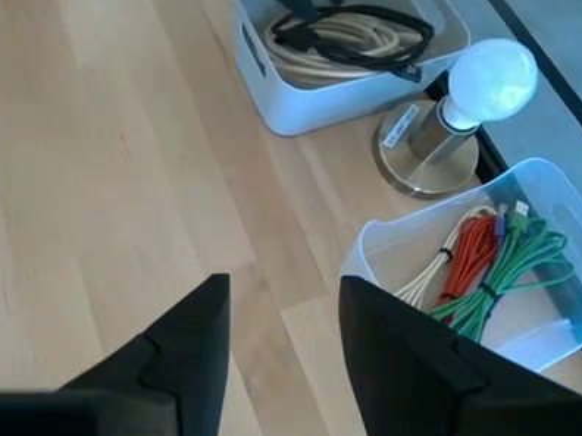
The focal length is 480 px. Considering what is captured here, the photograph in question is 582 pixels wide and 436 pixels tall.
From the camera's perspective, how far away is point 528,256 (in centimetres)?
41.2

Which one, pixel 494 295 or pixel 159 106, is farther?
pixel 159 106

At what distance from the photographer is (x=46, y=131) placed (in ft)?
1.337

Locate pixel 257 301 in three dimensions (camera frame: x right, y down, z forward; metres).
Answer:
(-0.028, 0.069, 0.394)

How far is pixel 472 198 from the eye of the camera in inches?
17.98

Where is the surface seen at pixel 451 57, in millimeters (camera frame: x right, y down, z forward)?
(141, -142, 435)

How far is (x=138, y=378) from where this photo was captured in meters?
0.059

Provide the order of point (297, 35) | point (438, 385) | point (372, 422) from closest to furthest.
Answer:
1. point (438, 385)
2. point (372, 422)
3. point (297, 35)

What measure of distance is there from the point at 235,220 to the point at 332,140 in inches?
5.12

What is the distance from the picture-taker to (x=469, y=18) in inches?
75.48

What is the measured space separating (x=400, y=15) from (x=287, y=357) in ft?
1.086

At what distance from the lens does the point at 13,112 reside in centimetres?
40.8

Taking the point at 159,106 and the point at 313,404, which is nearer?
the point at 313,404

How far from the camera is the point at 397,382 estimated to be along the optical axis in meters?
0.079

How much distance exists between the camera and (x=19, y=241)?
0.367 metres

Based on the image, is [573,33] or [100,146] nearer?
[100,146]

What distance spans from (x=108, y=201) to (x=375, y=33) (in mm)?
301

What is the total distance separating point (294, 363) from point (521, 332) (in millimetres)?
204

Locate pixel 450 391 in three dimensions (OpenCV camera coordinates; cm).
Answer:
(2.0, 2.2, 6.4)

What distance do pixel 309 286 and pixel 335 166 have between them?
0.122m

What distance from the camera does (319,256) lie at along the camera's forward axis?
42.2cm

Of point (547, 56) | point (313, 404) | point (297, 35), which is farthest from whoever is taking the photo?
point (547, 56)

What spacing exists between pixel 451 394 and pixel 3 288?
0.378m
